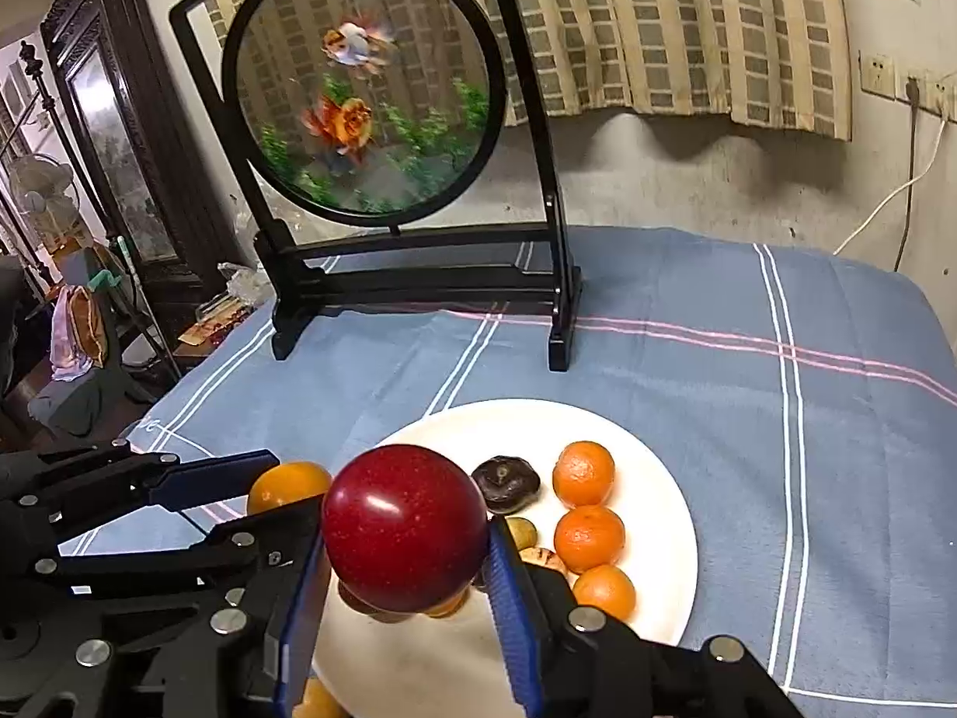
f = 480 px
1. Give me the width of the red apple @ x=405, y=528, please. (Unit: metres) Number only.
0.037
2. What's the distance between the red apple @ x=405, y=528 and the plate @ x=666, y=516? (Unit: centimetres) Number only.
23.3
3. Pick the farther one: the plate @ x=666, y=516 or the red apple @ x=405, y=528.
plate
